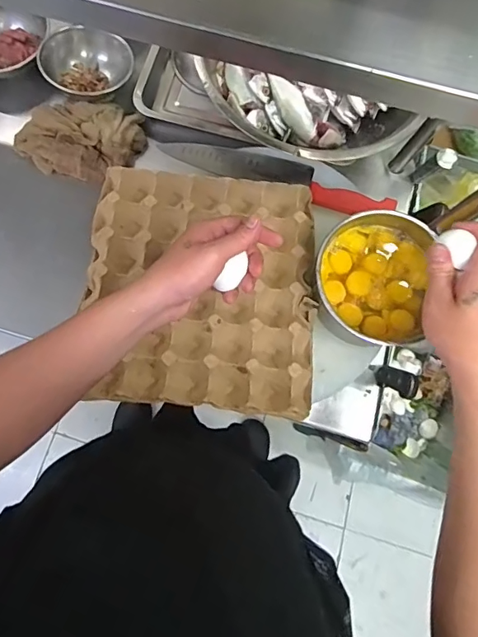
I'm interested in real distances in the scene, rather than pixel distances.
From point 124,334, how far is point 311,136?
0.43m

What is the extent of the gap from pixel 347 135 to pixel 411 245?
10.20 inches

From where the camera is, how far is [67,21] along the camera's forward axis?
73.5 centimetres

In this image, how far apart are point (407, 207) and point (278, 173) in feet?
0.87

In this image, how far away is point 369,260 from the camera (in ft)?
1.90

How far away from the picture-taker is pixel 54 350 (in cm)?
43.0

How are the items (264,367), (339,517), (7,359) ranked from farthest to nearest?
(339,517) > (264,367) > (7,359)

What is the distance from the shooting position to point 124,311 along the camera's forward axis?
0.44m

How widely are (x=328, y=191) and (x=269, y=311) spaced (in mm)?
190

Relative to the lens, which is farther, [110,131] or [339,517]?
[339,517]

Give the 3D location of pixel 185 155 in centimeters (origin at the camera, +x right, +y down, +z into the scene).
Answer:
(-7.9, -24.6, 66.1)

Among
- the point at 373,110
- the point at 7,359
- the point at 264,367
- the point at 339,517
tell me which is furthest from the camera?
the point at 339,517

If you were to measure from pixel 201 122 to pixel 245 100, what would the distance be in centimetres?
16.0

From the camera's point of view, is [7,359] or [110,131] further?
[110,131]

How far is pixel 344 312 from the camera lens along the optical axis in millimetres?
568

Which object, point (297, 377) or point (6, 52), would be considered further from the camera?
point (6, 52)

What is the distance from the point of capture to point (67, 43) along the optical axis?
2.275 ft

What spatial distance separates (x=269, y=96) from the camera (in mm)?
658

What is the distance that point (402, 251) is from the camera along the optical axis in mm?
589

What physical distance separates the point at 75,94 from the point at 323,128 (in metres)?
0.43

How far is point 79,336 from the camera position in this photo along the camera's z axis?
0.43m

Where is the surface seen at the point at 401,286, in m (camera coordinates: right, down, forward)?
(0.195, -0.046, 0.579)

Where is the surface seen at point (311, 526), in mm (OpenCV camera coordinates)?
(212, 587, 1562)
